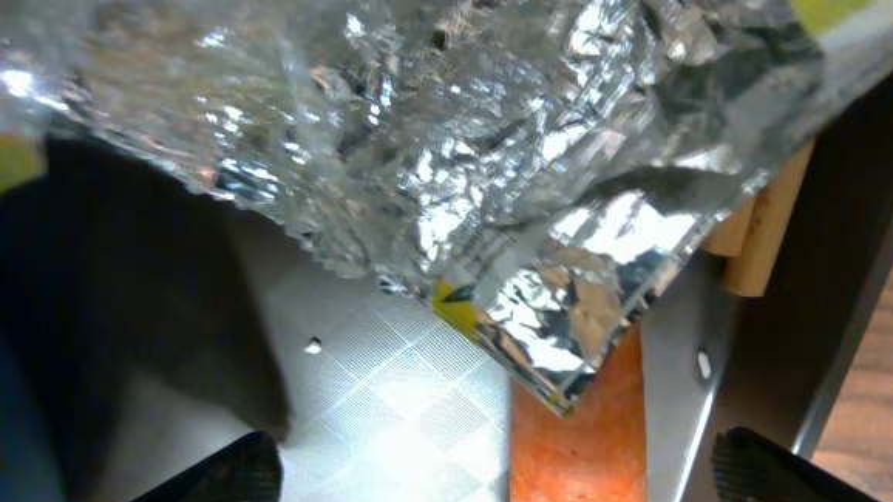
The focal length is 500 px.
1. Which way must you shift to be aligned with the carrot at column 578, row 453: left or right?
right
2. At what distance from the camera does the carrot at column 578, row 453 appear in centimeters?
8.1
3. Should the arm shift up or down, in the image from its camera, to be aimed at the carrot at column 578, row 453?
up
